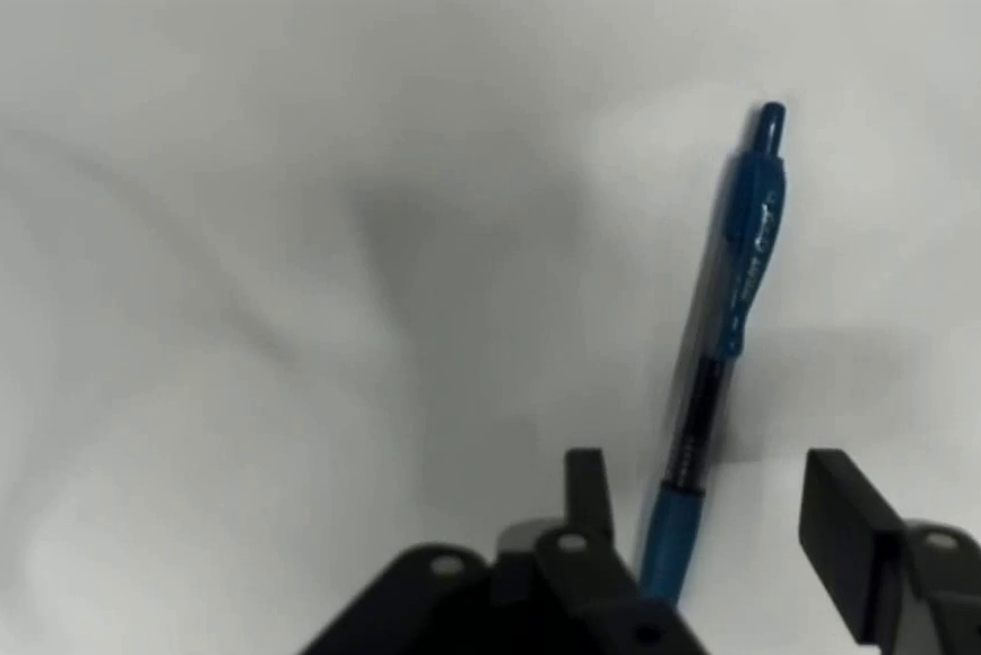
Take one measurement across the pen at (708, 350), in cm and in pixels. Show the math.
Actual span ≈ 1.3 cm
Endpoints: (682, 344), (737, 357)
Span in pixels = √((737 - 682)² + (357 - 344)²) = 57 px
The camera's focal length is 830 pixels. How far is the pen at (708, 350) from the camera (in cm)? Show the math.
Distance = focal length · actual span / span in pixels = 830 · 1.3 / 57 = 18.9 cm
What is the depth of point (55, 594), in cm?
20.3
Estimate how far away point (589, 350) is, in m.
0.19
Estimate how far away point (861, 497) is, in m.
0.14
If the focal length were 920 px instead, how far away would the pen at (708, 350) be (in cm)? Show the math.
Distance = focal length · actual span / span in pixels = 920 · 1.3 / 57 = 21.0 cm
